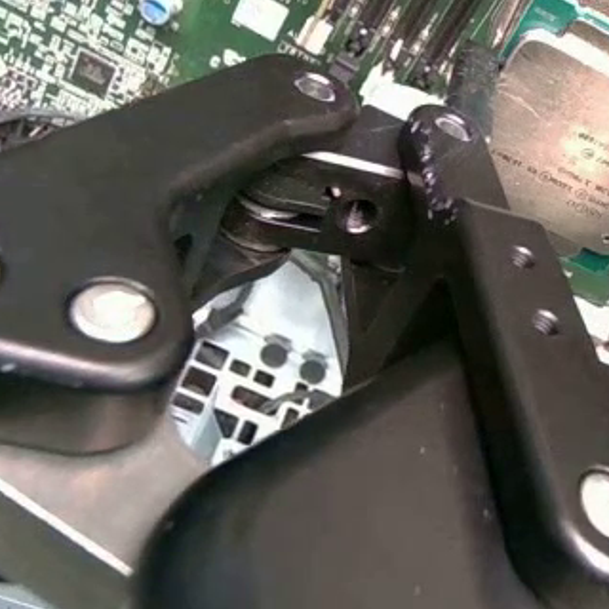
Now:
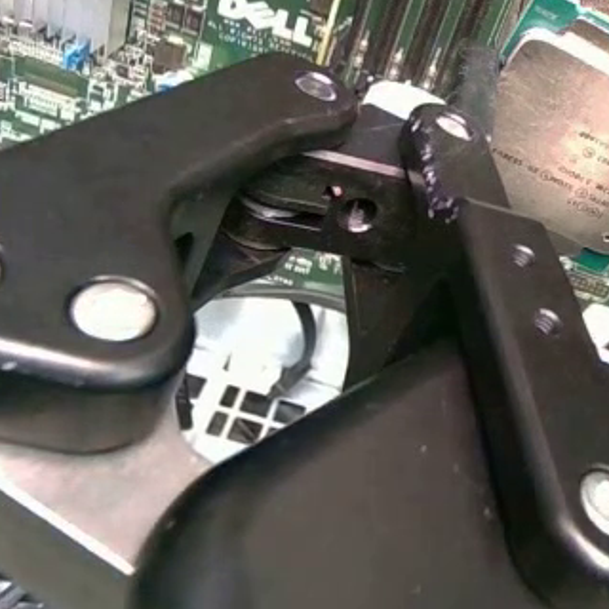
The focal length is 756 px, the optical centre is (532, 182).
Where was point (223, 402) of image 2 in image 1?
hidden
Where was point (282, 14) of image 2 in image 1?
out of view
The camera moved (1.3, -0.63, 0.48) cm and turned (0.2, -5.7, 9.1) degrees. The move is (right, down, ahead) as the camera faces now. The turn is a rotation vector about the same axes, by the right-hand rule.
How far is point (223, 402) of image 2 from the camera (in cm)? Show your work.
Same point in image 1: hidden, so can't triangulate
Estimated depth ≈ 28.5 cm
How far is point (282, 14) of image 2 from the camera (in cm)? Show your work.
Same point in image 1: out of view, so can't triangulate
Estimated depth ≈ 20.8 cm
